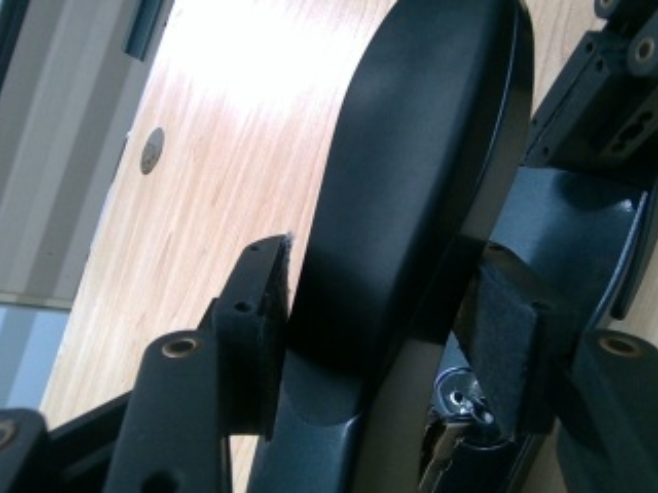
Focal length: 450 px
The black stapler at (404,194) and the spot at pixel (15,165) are 150 centimeters apart.
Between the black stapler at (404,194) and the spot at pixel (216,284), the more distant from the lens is the spot at pixel (216,284).
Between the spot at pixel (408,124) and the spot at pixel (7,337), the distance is 153 centimeters.
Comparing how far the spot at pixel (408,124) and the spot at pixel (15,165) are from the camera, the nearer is the spot at pixel (408,124).
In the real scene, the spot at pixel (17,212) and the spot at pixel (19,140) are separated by 20 centimeters, point to point.
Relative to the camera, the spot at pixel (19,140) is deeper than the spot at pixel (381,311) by 117 centimeters.
